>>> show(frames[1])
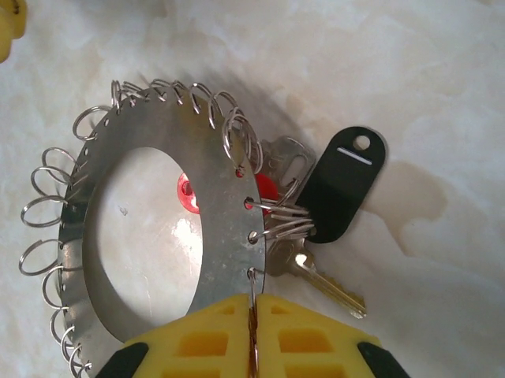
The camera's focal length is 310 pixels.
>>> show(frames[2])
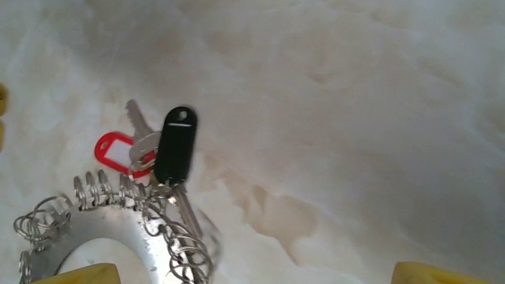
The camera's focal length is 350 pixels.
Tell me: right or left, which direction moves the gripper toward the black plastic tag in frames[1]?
Right.
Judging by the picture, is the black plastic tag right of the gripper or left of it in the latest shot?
Left.
